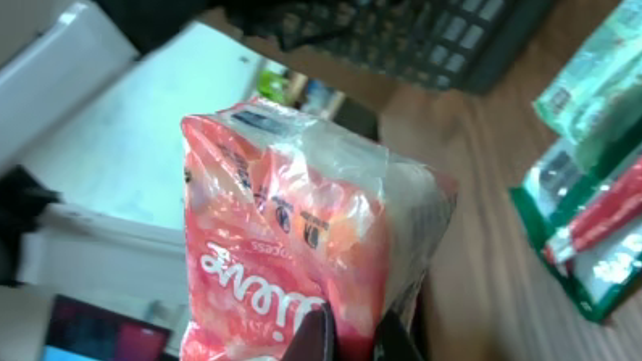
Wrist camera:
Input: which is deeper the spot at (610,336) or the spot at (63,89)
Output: the spot at (63,89)
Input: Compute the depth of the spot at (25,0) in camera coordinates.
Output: 273.2 cm
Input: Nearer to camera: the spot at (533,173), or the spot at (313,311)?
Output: the spot at (313,311)
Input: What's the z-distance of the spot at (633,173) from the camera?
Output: 29.6 cm
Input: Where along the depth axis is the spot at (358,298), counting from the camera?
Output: 8.8 cm
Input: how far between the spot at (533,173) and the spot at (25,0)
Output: 302.4 cm
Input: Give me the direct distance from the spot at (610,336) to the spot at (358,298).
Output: 27.7 cm
